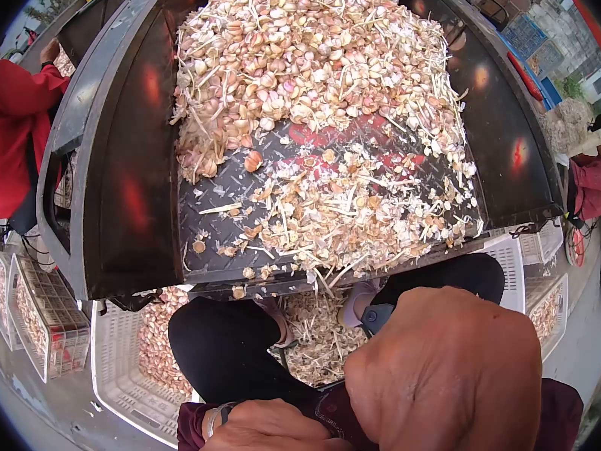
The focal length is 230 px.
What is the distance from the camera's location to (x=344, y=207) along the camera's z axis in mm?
407

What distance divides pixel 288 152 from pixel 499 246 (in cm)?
81.2

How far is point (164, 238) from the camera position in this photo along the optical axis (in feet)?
1.060

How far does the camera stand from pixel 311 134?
0.429 metres

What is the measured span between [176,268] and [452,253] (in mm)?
536

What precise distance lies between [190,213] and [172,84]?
0.871 ft

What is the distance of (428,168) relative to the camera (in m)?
0.444

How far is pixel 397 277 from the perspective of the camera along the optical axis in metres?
0.573

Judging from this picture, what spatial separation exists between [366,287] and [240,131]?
21.48 inches

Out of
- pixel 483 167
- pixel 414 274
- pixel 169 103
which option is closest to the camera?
pixel 169 103

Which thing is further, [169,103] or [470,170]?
[470,170]

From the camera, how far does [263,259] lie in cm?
38.1

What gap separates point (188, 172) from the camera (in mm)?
378

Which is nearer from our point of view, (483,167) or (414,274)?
(483,167)

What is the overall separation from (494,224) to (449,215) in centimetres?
13.0

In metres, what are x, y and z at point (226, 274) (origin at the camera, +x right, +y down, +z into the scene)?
(-0.125, 0.083, 0.374)

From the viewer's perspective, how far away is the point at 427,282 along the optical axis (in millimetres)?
529

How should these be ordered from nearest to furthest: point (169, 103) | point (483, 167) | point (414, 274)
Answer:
point (169, 103) < point (483, 167) < point (414, 274)

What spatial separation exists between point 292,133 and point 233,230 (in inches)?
8.48

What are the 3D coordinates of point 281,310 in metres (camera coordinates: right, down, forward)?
(-0.059, 0.270, 0.702)

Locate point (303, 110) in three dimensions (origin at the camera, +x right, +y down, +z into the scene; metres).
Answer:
(0.005, -0.216, 0.402)

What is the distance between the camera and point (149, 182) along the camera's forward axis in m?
0.301
